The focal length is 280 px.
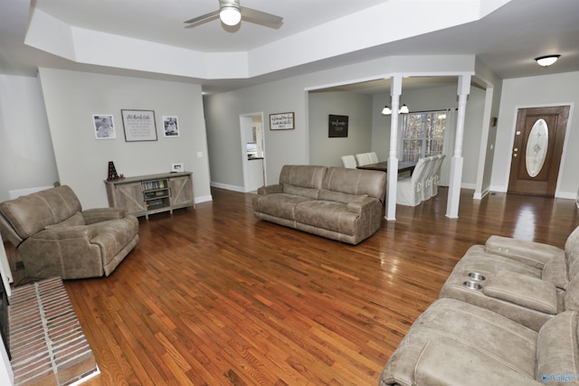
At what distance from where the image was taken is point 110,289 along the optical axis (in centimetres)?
279

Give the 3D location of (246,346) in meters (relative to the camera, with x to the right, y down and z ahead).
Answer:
(-0.31, 1.11, 2.00)

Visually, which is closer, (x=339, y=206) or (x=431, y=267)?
(x=431, y=267)

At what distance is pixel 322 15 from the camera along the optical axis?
3.88 m

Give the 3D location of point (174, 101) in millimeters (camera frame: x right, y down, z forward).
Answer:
(-2416, -1914, 5824)

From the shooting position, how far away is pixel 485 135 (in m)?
5.82

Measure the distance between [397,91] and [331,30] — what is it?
1.39 metres

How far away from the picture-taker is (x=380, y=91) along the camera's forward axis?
7793 mm

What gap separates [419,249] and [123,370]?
10.8 ft

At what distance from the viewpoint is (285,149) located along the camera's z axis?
6.15 m

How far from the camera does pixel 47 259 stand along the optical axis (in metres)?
2.90

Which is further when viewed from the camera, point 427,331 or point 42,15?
point 42,15

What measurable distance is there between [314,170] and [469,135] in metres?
4.87

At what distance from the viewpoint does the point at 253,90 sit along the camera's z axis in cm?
655

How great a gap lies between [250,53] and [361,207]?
12.5 feet

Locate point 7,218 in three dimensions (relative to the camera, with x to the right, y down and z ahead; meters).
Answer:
(-2.86, 0.26, 2.82)

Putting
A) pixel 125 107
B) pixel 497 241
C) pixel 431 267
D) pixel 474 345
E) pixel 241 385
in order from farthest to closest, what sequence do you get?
pixel 125 107 → pixel 431 267 → pixel 497 241 → pixel 241 385 → pixel 474 345

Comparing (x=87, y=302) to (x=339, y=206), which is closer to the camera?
(x=87, y=302)

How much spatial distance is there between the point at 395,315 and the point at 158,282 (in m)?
2.33

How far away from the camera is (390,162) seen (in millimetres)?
4652

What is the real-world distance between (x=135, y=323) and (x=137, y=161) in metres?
3.99

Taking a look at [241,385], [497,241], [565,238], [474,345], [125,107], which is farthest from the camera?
[125,107]

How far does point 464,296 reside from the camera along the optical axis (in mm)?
1703
